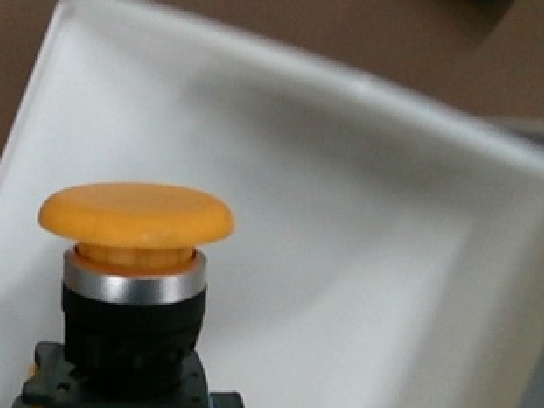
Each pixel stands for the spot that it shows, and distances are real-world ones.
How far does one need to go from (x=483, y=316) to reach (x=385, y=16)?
0.272m

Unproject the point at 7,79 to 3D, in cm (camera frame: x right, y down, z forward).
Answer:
(-15.7, -7.4, 38.3)

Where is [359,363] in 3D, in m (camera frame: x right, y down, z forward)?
(0.028, 0.053, 0.234)

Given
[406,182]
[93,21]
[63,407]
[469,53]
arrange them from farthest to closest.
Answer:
[469,53] → [406,182] → [93,21] → [63,407]

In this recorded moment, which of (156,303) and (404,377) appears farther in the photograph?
(404,377)

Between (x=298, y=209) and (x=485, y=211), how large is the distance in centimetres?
5.5

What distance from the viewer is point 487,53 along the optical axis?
460 mm

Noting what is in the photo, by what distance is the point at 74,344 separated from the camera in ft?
0.452

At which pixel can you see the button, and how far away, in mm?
(135, 219), 136 mm

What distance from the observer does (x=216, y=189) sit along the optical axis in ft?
0.694

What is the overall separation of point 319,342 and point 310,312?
11mm

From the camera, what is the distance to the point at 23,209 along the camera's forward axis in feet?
0.626

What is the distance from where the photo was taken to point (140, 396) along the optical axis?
13.5 cm

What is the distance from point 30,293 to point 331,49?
0.942ft

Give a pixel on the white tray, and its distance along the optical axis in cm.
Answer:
(376, 267), 22.6 cm

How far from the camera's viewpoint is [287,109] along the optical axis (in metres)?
0.200

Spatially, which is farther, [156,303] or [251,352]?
[251,352]

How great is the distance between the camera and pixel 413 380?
228 mm

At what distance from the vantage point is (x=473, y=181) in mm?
210
